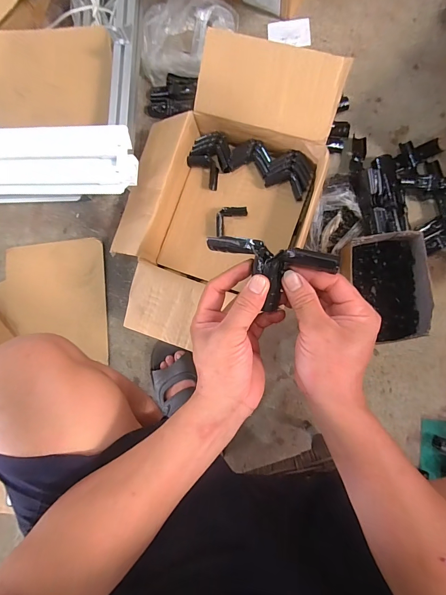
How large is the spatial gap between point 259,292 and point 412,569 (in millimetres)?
269

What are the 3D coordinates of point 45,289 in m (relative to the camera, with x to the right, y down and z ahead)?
(-0.426, -0.019, 0.778)

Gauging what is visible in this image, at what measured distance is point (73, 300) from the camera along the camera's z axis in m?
0.76

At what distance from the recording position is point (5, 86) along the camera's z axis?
75.2 cm

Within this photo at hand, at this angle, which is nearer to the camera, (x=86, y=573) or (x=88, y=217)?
(x=86, y=573)

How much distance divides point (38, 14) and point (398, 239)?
1.06 meters

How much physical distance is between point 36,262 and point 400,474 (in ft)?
2.72

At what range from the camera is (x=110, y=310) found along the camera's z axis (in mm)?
762

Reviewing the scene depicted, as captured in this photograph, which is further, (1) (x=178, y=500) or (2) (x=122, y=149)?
(2) (x=122, y=149)

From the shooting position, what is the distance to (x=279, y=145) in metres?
0.67

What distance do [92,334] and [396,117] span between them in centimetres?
85.1

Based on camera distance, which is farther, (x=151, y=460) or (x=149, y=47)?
(x=149, y=47)

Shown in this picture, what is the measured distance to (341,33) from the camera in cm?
77.6

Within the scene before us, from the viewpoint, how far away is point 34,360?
324 millimetres

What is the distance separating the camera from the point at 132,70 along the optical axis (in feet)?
2.19

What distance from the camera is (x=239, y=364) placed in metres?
0.29

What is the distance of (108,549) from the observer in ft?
0.93

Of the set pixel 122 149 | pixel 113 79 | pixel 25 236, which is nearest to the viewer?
pixel 122 149

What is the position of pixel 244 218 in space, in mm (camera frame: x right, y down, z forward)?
(46, -171, 699)

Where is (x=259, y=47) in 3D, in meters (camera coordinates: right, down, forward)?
(0.066, -0.455, 0.592)

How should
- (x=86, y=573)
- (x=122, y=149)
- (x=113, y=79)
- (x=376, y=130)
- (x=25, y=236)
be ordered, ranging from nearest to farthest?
1. (x=86, y=573)
2. (x=122, y=149)
3. (x=113, y=79)
4. (x=376, y=130)
5. (x=25, y=236)

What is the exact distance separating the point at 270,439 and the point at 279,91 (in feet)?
2.27

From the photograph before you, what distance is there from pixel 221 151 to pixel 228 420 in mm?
574
